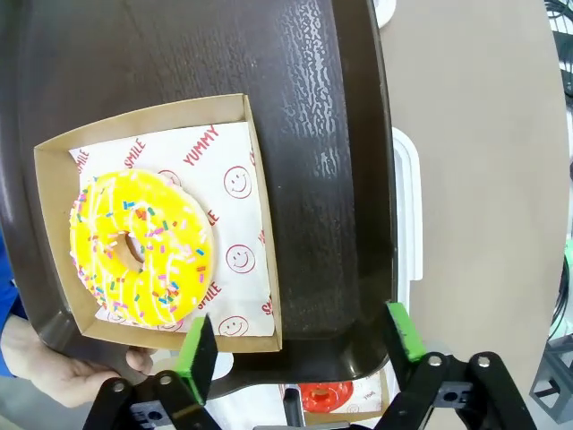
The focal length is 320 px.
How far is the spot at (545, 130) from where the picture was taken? 31.9 centimeters
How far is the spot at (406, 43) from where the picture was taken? 32.1 centimeters
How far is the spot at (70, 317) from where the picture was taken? 22.8 centimeters
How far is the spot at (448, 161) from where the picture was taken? 34.7 centimeters
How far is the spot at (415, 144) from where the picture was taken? 34.8 centimeters
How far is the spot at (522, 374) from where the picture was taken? 40.0 centimeters
